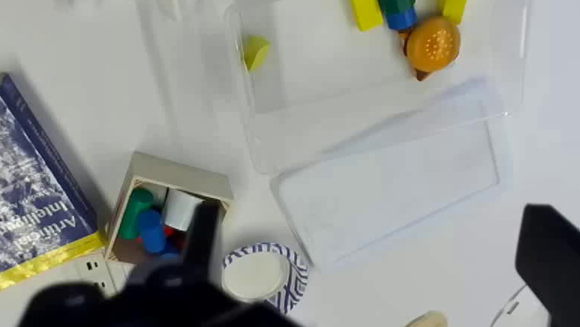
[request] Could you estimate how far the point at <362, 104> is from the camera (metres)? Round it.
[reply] 0.75
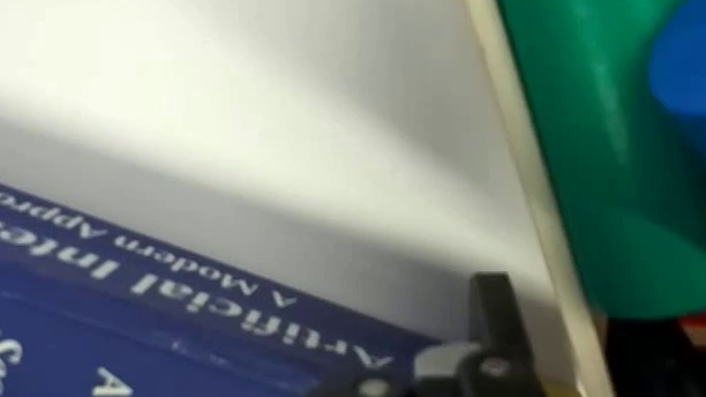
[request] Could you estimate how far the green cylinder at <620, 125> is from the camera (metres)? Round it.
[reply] 0.12
